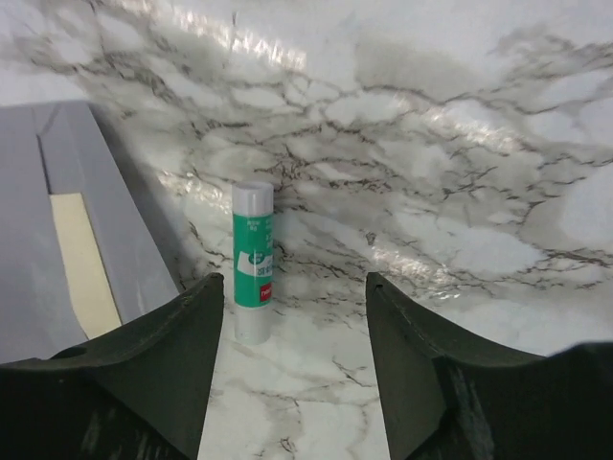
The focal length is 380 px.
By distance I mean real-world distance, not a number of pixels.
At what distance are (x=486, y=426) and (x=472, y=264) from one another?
149 millimetres

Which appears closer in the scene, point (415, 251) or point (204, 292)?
point (204, 292)

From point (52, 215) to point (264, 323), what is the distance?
0.127m

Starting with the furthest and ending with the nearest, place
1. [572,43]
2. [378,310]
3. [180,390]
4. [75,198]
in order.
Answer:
1. [75,198]
2. [572,43]
3. [378,310]
4. [180,390]

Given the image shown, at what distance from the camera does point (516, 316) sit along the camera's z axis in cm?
20.1

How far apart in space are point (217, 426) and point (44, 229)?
0.517 ft

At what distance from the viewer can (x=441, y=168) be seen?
17.7 centimetres

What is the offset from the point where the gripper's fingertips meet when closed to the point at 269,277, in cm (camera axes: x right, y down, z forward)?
(-1.4, 0.3, 3.8)

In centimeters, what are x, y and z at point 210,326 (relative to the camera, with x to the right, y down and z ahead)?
(-3.4, 3.2, 12.8)

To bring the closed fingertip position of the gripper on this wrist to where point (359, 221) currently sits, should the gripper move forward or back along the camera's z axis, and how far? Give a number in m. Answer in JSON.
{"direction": "forward", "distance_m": 0.040}

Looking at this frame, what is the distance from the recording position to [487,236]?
0.187 meters

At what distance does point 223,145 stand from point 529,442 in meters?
0.165

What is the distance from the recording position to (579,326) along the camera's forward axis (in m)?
0.201

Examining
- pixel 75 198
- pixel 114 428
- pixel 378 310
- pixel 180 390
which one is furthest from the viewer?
pixel 75 198

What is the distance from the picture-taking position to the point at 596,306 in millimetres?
196

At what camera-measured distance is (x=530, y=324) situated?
20.2 cm

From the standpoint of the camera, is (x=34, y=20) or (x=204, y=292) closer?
(x=204, y=292)

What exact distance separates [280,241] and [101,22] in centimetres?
12.8

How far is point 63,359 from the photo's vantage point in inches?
2.72

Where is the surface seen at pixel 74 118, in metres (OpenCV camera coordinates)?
(-0.114, -0.055, 0.180)

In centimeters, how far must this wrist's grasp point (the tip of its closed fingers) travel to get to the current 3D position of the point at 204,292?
3.8

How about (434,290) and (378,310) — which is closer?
(378,310)

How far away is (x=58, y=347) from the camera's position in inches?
8.93

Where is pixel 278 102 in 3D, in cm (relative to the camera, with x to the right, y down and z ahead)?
(-1.4, -6.0, 17.2)

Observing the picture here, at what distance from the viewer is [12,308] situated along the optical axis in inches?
8.65

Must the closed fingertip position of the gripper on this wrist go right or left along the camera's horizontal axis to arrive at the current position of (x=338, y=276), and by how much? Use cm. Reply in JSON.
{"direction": "right", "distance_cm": 2.2}

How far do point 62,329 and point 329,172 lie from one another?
184 mm
